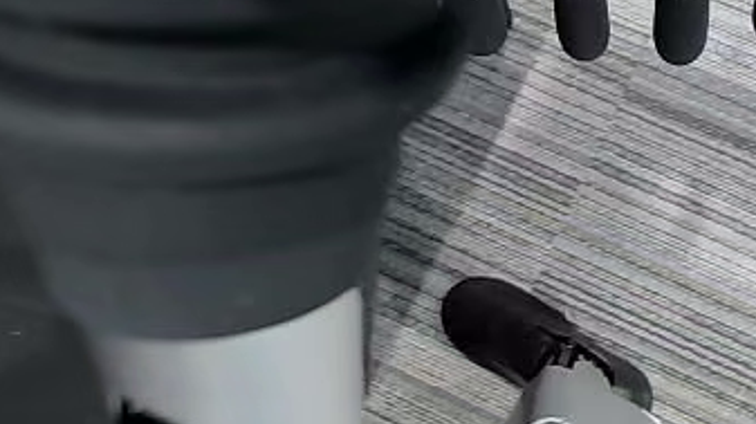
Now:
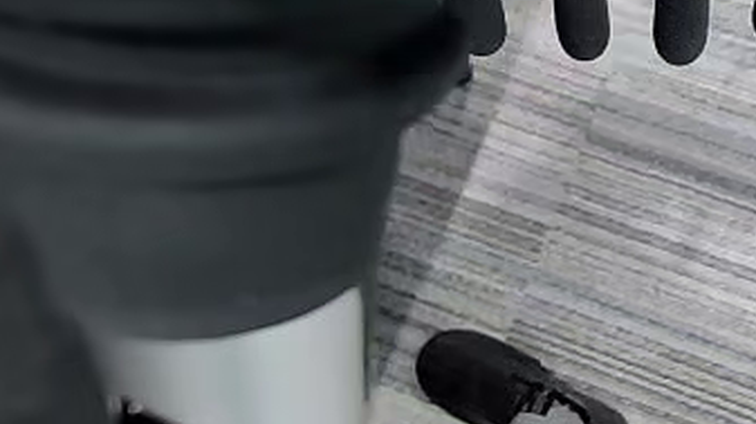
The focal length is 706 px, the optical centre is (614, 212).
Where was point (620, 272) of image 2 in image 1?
[651, 233]
